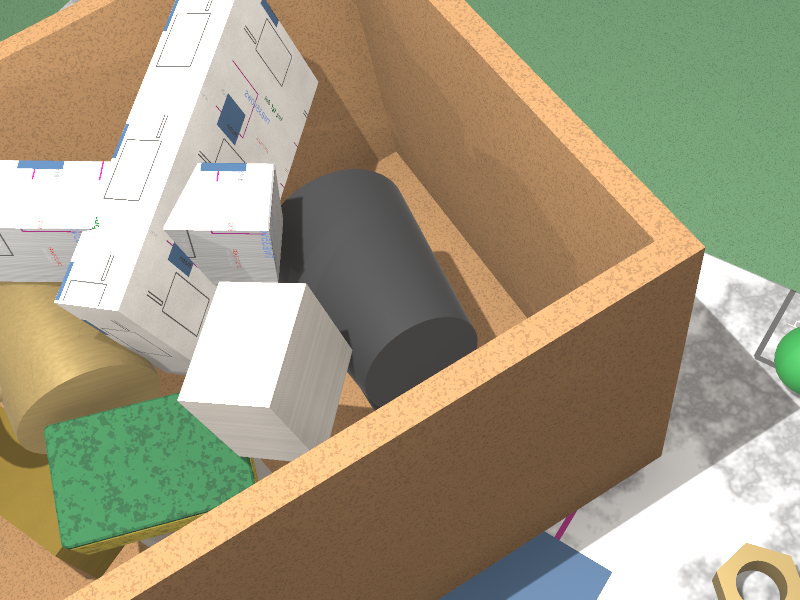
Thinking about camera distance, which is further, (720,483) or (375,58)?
(375,58)

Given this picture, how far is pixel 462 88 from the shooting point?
17.99 inches

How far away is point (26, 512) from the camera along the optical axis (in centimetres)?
51.6

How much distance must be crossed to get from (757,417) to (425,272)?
0.748ft

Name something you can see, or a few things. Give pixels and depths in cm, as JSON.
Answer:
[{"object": "sponge", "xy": [138, 473], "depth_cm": 42.9}, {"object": "cup", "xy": [374, 280], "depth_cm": 43.5}]

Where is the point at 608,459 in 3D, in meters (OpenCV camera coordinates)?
(0.109, 0.083, 0.480)

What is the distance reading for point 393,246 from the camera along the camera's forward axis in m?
0.448

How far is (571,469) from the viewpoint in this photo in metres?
0.460

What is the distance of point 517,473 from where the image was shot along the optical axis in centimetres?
42.2

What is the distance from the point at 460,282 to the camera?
1.991ft

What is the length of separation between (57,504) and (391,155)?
35.2 centimetres

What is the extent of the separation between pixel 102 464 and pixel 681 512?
1.014 feet

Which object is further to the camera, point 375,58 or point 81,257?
point 375,58

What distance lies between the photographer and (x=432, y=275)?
0.444 metres

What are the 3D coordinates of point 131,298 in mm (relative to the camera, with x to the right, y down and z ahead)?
(-116, -1, 397)

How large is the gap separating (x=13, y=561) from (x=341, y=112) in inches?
13.74

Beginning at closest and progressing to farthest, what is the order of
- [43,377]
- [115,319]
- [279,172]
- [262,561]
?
[262,561] < [115,319] < [43,377] < [279,172]

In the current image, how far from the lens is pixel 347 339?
435mm
